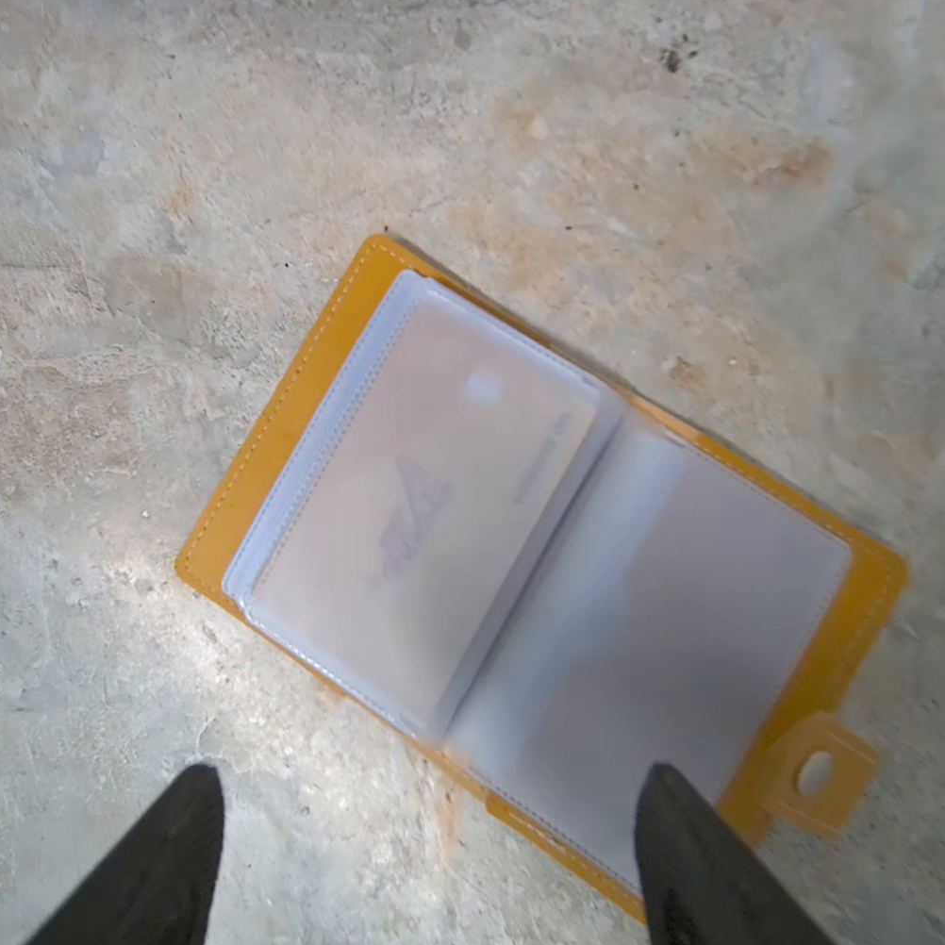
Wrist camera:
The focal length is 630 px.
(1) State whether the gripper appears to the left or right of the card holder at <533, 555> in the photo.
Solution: Left.
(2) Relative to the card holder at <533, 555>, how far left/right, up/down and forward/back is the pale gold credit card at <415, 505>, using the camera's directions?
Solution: 3.0 centimetres to the left; 1.2 centimetres up; 0.1 centimetres forward.
